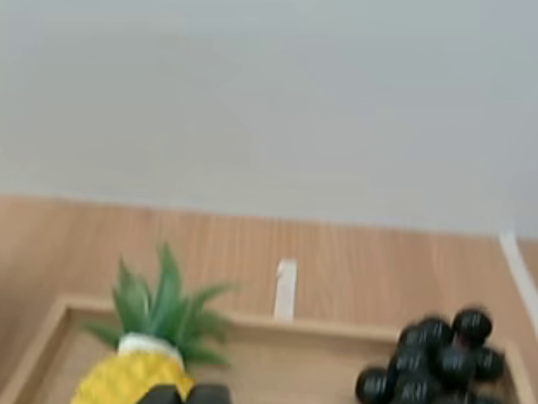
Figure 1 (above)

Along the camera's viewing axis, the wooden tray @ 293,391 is 35.1 centimeters out.
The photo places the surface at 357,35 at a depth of 44.8 centimeters.
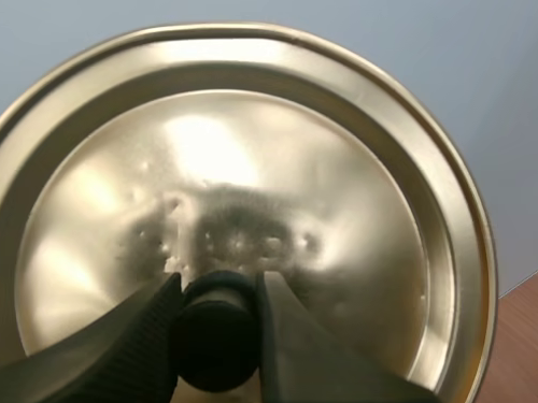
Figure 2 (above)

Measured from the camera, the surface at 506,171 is 45.0 centimeters away.
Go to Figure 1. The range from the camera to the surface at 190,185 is 51.7 centimeters.
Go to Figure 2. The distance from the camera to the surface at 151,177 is 13.8 centimeters.
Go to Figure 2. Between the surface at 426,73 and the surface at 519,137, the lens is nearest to the surface at 426,73.
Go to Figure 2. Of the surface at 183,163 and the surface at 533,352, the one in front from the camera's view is the surface at 183,163.
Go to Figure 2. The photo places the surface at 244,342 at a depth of 11.1 centimeters.
